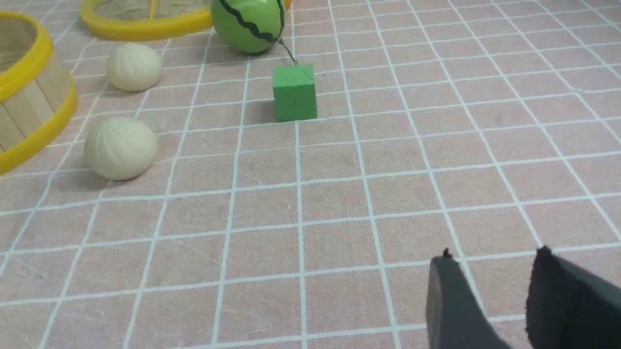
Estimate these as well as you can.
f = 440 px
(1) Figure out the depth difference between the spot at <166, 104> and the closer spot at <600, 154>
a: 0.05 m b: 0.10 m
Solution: b
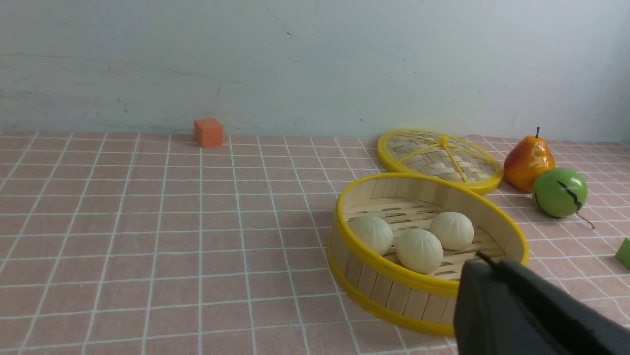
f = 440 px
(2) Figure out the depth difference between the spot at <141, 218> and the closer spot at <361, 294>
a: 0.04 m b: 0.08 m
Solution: b
